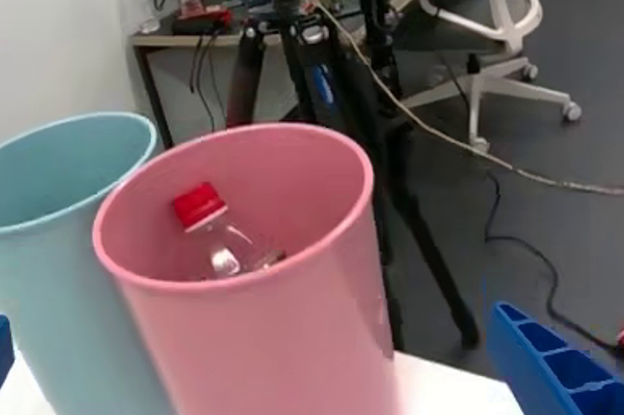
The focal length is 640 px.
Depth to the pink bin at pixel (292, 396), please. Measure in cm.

33.9 cm.

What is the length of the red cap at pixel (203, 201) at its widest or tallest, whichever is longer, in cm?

3.0 cm.

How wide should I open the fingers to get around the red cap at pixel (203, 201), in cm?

2.1 cm.

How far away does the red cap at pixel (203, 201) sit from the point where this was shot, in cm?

42.3 cm.

